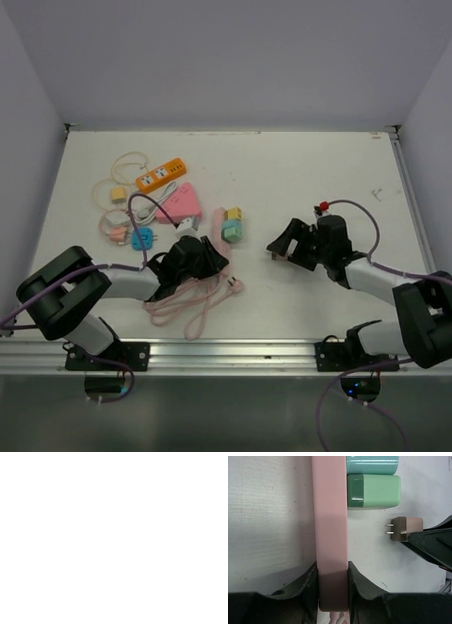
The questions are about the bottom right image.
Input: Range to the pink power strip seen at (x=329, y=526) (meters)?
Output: 0.110 m.
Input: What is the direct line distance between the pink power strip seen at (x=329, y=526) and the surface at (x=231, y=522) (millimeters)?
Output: 73 mm.
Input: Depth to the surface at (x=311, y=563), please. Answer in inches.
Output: 5.8 in.
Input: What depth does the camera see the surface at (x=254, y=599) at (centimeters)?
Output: 3.8 cm.
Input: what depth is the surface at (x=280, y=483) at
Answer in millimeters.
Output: 120 mm.
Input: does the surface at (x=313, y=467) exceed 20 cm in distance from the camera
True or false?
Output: False.
